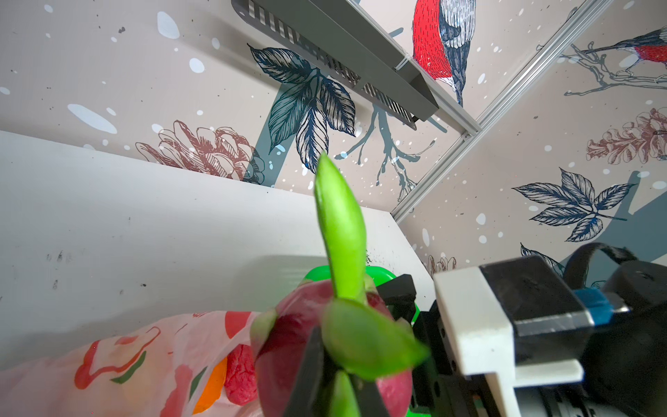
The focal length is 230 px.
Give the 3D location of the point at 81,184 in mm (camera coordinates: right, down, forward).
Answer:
(-400, -30, 372)

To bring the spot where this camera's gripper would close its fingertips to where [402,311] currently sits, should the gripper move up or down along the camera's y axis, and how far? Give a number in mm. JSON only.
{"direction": "down", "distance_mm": 32}

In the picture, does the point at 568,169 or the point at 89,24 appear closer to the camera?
the point at 89,24

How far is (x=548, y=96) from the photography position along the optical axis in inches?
26.41

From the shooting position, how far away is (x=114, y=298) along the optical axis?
0.990 feet

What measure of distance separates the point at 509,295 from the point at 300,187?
0.65m

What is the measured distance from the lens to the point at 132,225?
0.38 m

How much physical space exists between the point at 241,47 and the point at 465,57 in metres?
0.56

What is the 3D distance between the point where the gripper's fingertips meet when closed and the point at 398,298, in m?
0.10

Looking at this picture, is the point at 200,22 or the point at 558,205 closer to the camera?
the point at 200,22

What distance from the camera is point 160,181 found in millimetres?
457

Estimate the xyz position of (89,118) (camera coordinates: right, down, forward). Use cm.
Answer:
(-42.4, -13.9, 40.7)

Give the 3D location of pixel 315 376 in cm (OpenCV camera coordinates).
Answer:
(-0.5, 4.7, 6.8)

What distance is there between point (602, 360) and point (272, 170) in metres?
0.62

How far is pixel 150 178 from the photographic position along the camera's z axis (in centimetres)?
45.0

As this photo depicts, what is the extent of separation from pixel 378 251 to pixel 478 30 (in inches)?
23.83

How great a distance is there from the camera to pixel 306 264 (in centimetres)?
52.8

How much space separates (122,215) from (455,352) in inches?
18.92

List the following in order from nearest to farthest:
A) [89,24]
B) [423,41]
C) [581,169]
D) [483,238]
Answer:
1. [89,24]
2. [423,41]
3. [581,169]
4. [483,238]

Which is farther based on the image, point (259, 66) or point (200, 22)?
point (259, 66)

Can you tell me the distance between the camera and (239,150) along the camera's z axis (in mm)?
561

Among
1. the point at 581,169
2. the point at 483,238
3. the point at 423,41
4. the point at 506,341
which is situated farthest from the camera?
the point at 483,238

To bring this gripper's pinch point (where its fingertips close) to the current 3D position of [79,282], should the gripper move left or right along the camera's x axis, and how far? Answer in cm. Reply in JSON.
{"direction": "left", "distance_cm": 31.7}

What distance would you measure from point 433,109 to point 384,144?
26.8cm

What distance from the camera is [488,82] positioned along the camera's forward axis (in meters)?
0.70

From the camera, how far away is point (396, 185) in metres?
0.90

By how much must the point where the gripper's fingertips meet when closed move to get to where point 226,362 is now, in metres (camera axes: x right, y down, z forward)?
(-0.127, 0.128, 0.185)
